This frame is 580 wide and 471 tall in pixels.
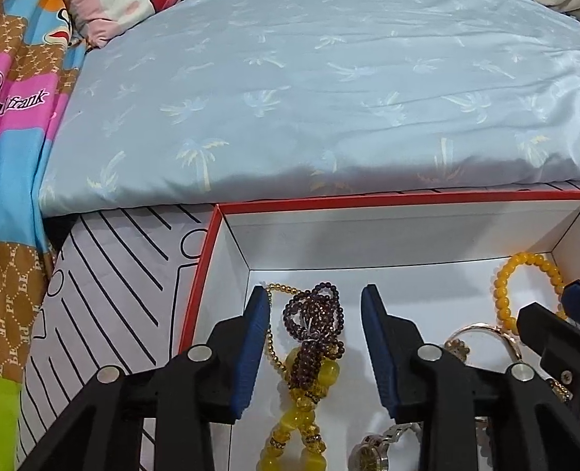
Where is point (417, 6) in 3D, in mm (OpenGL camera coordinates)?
(226, 412, -428)

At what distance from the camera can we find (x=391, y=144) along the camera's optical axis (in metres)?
0.21

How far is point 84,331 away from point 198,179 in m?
0.14

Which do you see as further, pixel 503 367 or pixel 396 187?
pixel 396 187

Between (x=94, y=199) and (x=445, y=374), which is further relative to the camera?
(x=94, y=199)

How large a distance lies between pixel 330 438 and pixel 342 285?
0.302 feet

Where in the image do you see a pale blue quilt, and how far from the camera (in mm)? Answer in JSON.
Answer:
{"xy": [365, 82], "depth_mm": 263}

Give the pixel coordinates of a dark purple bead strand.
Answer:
(314,319)

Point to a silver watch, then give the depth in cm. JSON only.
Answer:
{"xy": [373, 464], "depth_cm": 11.5}

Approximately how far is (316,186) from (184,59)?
28.2 centimetres

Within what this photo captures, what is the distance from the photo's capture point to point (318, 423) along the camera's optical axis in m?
0.14

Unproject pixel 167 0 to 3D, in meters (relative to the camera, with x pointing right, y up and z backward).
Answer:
(-0.331, 0.591, -0.604)

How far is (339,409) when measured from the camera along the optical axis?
14.8 centimetres

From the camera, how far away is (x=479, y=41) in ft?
1.05

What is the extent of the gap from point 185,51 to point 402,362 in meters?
0.44

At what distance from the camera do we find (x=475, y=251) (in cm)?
17.6

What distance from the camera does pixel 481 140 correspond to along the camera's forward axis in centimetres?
20.1

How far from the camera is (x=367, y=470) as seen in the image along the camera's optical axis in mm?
117

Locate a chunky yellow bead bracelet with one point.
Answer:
[293,433]

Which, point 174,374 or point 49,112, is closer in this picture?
point 174,374

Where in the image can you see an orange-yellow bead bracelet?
(528, 283)

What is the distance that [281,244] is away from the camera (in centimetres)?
17.9
